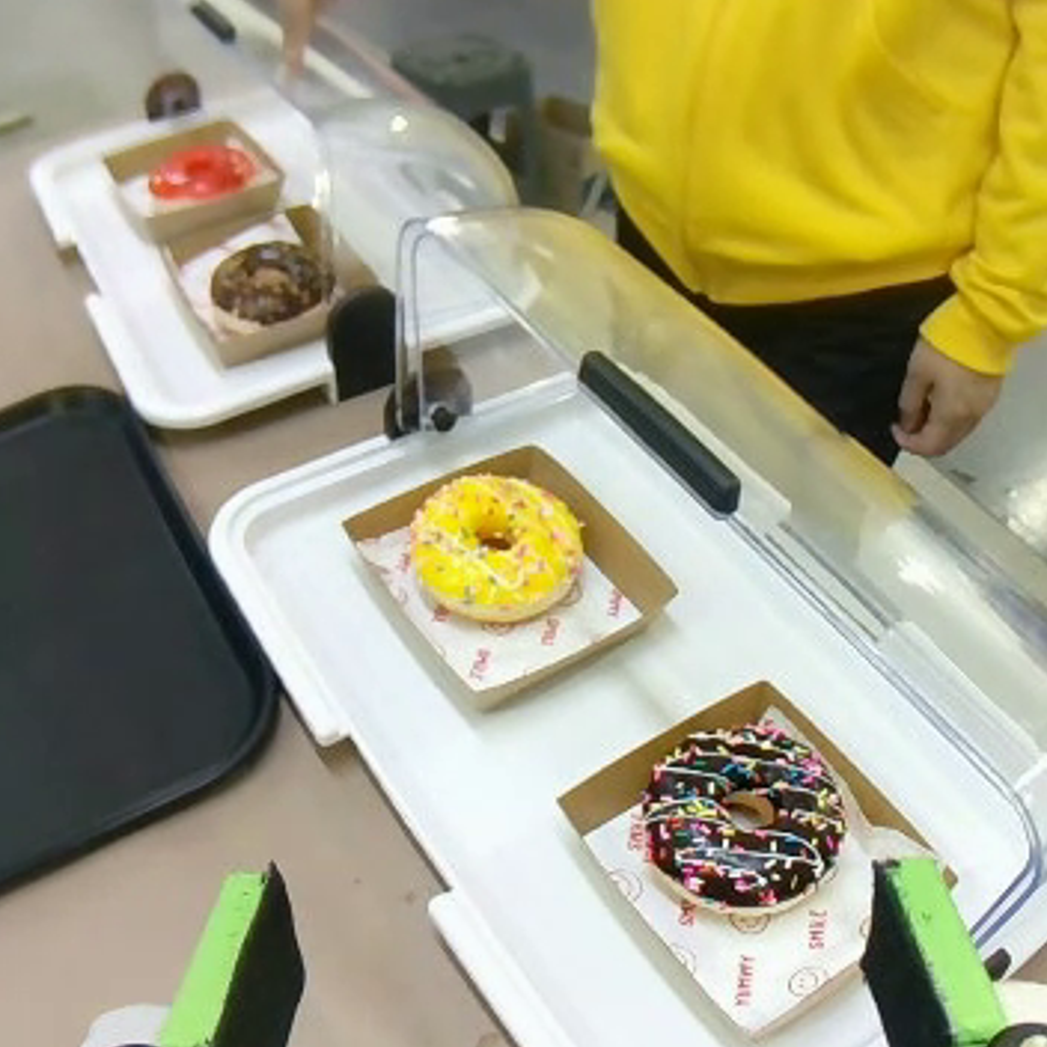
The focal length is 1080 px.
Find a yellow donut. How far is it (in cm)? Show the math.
Position in the image: (492, 542)
Edges: (414, 548), (581, 548)
Size in pixels = 581 - 414 = 167 px
Real size ≈ 8.9 cm
Depth = focal length · real size / size in pixels = 1080 · 8.9 / 167 = 57.6 cm
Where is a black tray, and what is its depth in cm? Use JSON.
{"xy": [31, 667], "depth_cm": 52.3}
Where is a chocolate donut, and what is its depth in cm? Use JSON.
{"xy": [269, 287], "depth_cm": 73.2}
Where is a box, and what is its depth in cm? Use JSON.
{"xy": [492, 661], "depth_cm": 55.3}
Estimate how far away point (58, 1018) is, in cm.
40.0
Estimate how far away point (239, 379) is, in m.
0.69
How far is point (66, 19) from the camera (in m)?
2.92
